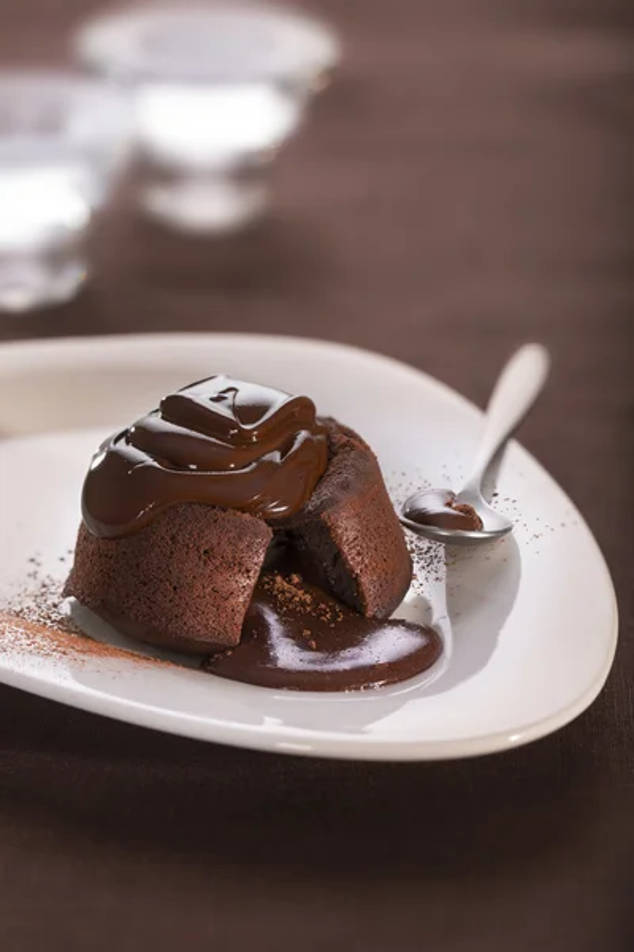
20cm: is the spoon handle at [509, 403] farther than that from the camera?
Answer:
Yes.
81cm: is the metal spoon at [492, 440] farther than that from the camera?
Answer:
No.
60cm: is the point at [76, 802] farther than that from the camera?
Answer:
No.
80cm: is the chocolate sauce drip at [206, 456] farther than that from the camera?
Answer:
No.
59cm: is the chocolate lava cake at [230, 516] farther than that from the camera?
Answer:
No.
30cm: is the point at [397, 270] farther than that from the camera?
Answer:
Yes.
